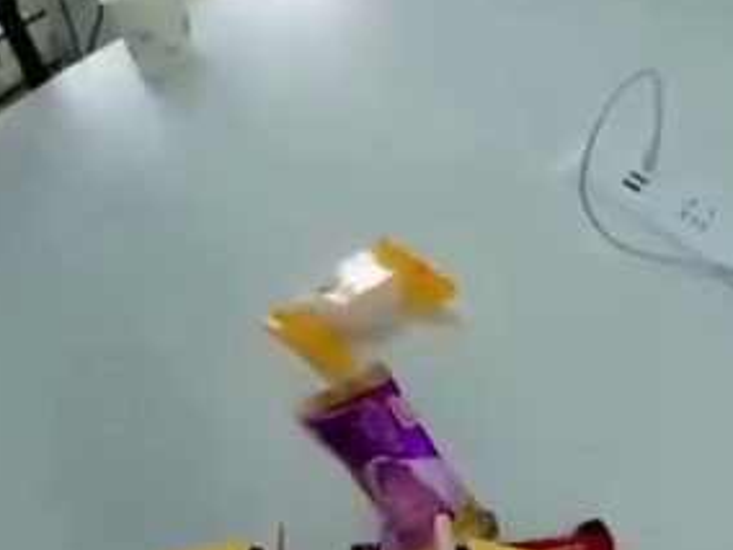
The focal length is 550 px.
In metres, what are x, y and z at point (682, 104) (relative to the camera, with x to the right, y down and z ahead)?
(0.236, -0.129, 0.348)

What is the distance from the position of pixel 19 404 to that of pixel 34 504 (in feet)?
0.193

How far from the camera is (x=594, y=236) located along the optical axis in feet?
0.896

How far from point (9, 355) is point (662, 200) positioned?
0.383 meters

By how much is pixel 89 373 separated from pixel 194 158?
16.2 cm

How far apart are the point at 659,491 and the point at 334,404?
0.455 ft

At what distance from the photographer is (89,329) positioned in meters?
0.264

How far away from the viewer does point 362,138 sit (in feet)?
1.119

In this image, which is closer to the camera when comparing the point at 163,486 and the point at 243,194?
the point at 163,486

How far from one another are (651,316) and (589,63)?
242mm

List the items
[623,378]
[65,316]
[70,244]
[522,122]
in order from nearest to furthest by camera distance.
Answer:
[623,378] → [65,316] → [70,244] → [522,122]

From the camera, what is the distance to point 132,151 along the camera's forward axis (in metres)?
0.362

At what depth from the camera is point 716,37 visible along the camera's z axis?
423 millimetres

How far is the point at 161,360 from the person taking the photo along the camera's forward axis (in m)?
0.248

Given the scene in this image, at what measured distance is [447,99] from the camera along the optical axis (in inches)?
14.23

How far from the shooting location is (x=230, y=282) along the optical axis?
27.5cm

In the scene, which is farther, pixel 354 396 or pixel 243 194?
pixel 243 194

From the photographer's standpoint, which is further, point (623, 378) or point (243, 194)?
point (243, 194)

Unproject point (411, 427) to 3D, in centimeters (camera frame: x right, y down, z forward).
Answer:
(1.7, 5.7, 19.9)

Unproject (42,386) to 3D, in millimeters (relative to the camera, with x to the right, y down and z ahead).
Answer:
(-166, 56, 243)

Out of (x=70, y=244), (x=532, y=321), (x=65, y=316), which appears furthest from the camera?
(x=70, y=244)

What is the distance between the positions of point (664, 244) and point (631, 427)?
11.2cm

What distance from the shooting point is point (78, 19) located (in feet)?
5.625
